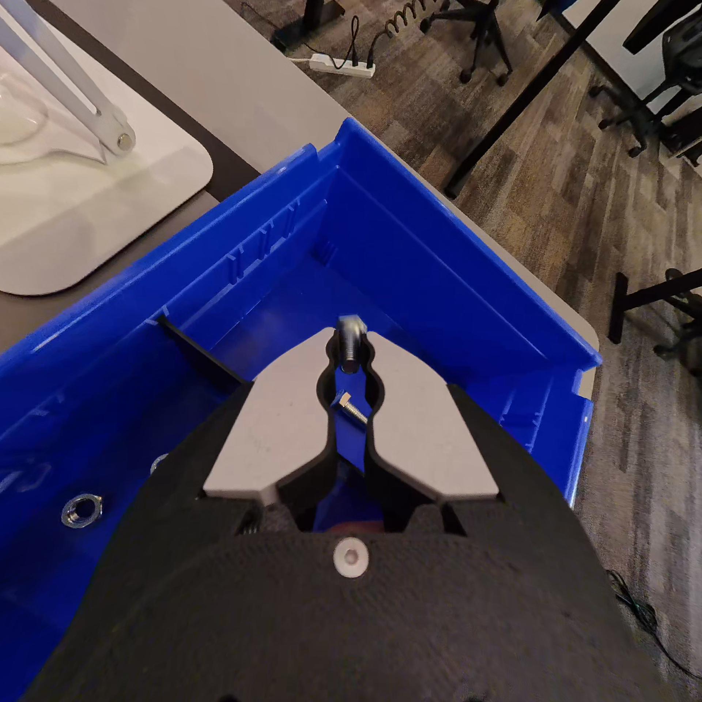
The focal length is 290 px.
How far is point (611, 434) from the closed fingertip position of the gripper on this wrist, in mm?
1954

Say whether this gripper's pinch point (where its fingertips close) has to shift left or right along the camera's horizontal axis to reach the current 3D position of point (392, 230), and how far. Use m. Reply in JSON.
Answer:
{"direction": "right", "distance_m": 0.027}

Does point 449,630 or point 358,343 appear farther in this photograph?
point 358,343

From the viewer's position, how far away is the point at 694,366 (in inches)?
78.72

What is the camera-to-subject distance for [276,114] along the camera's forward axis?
27.8 centimetres

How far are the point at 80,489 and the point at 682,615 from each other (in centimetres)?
232.7

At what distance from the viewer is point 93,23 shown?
23.4cm

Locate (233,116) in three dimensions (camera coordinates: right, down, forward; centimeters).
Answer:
(-10.4, -20.7, 26.0)

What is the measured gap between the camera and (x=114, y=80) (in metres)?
0.22

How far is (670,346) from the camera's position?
6.077 feet

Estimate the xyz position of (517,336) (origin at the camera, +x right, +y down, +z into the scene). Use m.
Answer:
(0.116, -0.010, 0.205)

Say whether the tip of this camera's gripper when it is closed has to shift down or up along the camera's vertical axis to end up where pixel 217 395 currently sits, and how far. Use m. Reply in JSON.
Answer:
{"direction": "down", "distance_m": 0.037}

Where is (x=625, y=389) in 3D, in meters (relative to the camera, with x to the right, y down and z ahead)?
(1.538, 0.218, 1.648)

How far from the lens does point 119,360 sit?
123 millimetres

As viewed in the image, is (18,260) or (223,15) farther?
(223,15)

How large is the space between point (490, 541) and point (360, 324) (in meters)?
0.09

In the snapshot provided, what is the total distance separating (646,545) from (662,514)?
0.747 ft

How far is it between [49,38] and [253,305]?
150 mm

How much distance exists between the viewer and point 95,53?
22.8cm

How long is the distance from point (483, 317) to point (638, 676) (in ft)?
0.62

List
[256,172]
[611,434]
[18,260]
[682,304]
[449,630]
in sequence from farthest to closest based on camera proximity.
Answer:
[682,304] → [611,434] → [256,172] → [18,260] → [449,630]

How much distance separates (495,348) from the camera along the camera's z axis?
0.731ft

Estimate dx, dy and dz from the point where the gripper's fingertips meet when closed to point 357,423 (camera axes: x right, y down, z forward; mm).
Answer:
(5, 62, 76)

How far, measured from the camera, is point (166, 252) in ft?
0.36

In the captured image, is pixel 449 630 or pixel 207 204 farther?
pixel 207 204

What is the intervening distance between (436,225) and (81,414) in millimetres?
203

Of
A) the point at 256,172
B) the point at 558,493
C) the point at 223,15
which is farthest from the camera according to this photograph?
the point at 223,15
